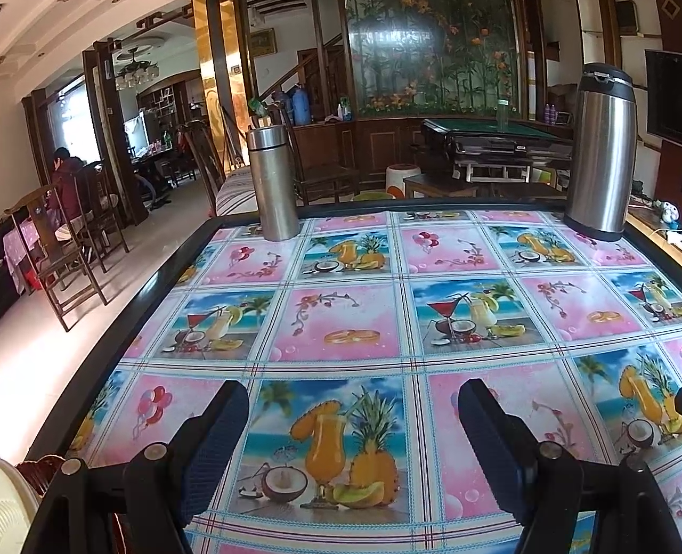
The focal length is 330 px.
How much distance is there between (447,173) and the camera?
2.151 metres

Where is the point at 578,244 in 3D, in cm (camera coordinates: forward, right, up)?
(42.8, 38.2, 5.9)

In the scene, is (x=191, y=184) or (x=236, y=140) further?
(x=191, y=184)

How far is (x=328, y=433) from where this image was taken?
0.737 feet

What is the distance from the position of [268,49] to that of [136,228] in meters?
3.831

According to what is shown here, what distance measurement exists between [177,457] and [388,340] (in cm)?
25.2

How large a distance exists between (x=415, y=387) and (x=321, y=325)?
12.3 centimetres

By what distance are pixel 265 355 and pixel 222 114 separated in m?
3.217

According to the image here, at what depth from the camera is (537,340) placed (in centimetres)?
27.2

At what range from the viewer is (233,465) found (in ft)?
0.676

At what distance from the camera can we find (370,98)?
2857 mm

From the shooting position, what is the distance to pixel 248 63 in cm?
269.5

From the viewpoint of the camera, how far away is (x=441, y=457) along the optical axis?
0.194m

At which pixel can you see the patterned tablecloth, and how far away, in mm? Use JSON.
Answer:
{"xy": [348, 319], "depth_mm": 338}

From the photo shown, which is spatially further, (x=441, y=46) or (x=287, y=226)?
(x=441, y=46)

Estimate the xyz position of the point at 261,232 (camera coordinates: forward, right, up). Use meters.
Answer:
(0.573, -0.142, 0.080)

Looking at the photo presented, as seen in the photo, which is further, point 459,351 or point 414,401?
point 459,351

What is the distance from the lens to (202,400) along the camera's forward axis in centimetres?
26.2
